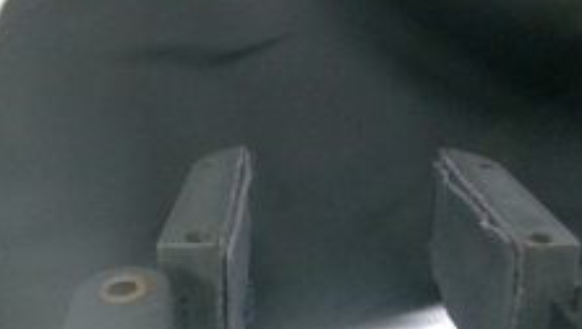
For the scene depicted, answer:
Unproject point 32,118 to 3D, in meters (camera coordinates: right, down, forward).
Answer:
(-0.081, -0.014, 0.177)

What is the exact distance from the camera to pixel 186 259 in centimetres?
7.4

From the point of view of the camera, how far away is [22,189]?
0.17m

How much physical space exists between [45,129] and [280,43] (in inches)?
3.15

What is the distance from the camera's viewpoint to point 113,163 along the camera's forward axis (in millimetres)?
176

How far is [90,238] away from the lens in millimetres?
165

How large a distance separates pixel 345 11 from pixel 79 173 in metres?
0.10

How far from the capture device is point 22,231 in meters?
0.17

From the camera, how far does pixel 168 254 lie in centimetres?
7.4

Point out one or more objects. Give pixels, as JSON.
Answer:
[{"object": "cloth", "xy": [366, 66]}]

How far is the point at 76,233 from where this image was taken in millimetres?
166

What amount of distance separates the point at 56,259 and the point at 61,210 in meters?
0.01

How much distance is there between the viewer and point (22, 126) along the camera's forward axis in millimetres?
176

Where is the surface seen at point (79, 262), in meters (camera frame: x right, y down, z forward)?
(-0.060, 0.028, 0.162)
